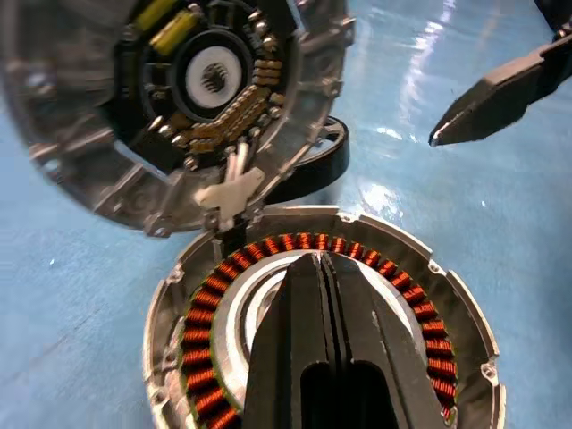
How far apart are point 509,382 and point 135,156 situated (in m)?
0.15

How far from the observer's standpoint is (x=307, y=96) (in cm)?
11.4

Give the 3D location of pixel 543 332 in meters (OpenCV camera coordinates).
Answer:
(0.106, 0.047, 0.144)

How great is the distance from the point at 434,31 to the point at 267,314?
45.9 cm

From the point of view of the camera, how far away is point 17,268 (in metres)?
0.14

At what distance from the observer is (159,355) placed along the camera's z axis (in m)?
0.10

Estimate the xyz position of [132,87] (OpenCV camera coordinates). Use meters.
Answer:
(-0.035, -0.031, 0.081)

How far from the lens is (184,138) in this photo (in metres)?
0.10

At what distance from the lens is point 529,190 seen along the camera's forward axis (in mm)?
216

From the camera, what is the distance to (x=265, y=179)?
4.74 inches

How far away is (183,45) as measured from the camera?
0.09m

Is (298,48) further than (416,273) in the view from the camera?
No

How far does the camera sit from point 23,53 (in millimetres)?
64

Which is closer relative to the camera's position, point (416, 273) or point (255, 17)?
point (255, 17)

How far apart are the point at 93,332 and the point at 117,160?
0.07 meters

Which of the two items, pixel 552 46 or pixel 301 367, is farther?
pixel 552 46

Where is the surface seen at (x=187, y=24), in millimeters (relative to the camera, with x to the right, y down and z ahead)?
(-23, -46, 83)

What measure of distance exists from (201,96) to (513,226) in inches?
7.03

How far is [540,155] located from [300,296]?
0.829ft

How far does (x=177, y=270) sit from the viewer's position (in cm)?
11.6

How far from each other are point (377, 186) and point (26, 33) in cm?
17.4

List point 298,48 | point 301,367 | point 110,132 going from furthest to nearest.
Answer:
point 298,48 → point 110,132 → point 301,367

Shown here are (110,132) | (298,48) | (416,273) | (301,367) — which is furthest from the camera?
(416,273)
